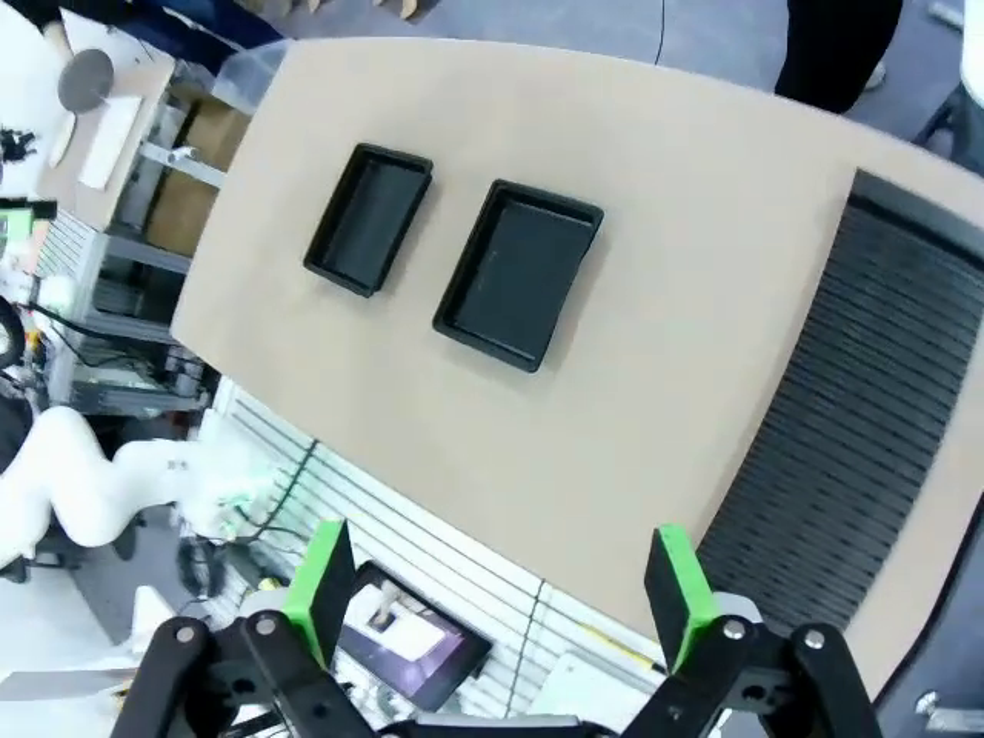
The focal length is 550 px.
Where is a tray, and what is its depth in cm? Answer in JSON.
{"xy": [531, 237], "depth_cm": 60.8}
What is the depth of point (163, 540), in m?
2.208
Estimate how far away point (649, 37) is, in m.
1.439
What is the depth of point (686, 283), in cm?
53.4
